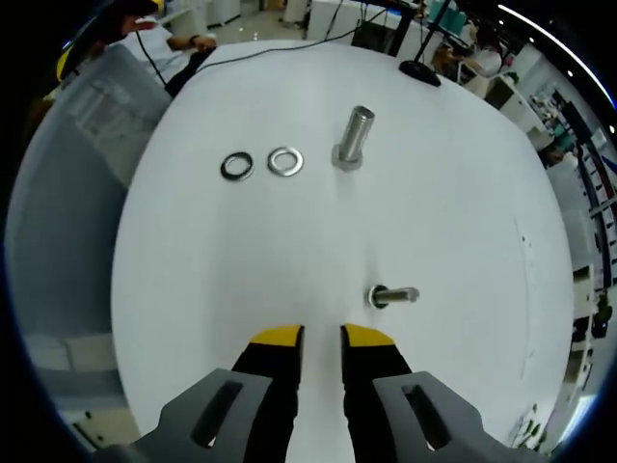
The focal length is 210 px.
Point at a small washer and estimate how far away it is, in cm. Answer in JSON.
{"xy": [285, 173], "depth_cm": 18.4}
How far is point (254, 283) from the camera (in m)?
0.152
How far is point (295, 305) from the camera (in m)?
0.151
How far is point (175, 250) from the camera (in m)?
0.150
